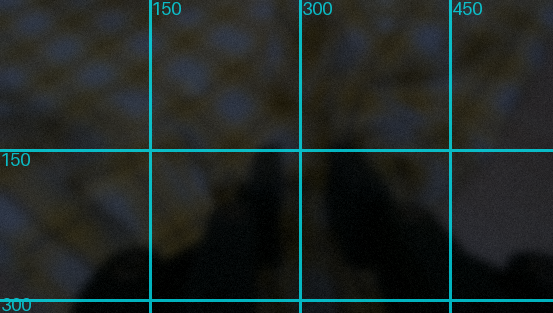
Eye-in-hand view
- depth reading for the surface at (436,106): 128 mm.
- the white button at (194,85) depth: 133 mm.
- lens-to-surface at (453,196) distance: 114 mm.
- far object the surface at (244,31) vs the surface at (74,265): The surface at (244,31).
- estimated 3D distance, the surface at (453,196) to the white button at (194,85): 122 mm.
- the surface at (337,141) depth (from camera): 97 mm.
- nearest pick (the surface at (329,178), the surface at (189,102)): The surface at (329,178).
